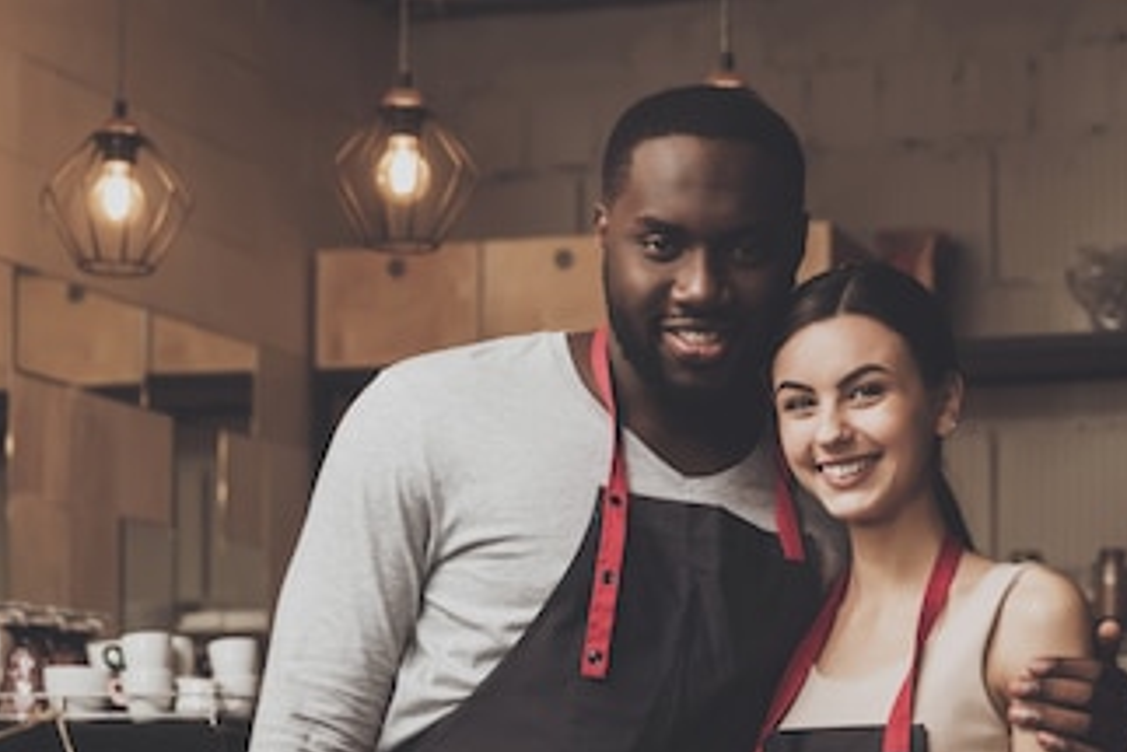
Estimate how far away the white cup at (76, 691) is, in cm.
353.3
